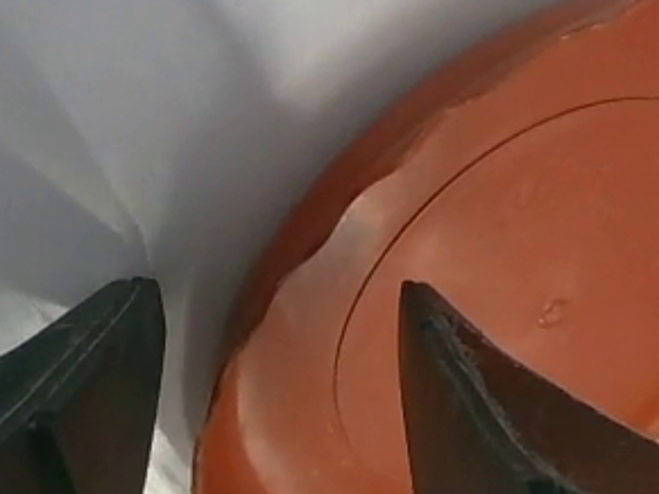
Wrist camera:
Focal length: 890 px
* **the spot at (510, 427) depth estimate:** 85 millimetres
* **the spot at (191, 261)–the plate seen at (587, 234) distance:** 84 millimetres
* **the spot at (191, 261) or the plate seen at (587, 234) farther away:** The plate seen at (587, 234)
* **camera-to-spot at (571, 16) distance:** 147 millimetres
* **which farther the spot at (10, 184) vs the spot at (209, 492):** The spot at (209, 492)
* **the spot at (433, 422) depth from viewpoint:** 107 millimetres
